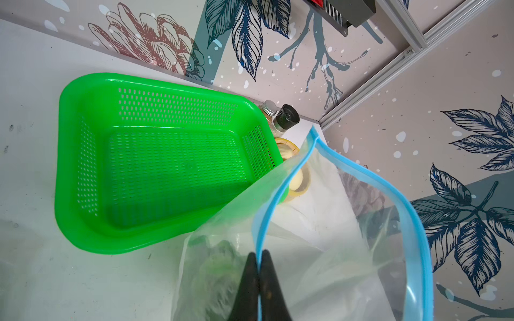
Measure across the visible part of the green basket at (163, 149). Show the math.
Actual span ≈ 26.8 cm
Edges: (165, 239), (172, 83)
Span in pixels = √((172 − 165)² + (239 − 83)²) = 156 px
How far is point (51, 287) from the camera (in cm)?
23.2
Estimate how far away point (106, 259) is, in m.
0.271
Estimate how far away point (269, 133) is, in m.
0.461
